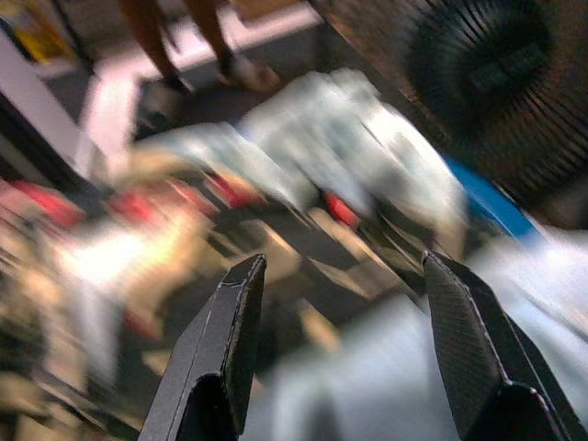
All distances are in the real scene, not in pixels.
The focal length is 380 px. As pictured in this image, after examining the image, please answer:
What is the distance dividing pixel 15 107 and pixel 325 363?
1057mm

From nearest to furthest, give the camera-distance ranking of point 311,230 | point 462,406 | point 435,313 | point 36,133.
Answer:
point 462,406 < point 435,313 < point 311,230 < point 36,133

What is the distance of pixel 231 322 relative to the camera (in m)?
0.079

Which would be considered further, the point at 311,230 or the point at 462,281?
the point at 311,230

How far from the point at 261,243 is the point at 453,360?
9.4cm

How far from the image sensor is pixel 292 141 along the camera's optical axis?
0.694ft

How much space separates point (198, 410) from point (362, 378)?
7.3 centimetres

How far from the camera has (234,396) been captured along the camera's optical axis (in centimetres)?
7.5

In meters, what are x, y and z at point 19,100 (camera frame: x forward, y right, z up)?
(0.902, -0.661, 0.290)

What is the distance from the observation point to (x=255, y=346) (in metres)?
0.095

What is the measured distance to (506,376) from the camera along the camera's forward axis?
0.067 metres

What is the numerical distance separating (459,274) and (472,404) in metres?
0.030

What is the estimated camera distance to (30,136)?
894mm

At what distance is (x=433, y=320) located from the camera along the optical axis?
10.5 cm

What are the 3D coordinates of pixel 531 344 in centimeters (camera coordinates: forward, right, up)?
(7.4, 4.6, -2.4)

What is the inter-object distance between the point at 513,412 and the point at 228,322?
0.057 meters

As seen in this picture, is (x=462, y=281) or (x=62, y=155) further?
(x=62, y=155)

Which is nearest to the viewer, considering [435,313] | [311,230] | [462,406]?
[462,406]

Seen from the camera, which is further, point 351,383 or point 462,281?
point 351,383

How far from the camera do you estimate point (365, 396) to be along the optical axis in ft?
0.401

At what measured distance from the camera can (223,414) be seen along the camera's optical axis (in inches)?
2.89

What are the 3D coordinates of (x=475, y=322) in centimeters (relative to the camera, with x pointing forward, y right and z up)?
(7.8, 3.7, -2.1)
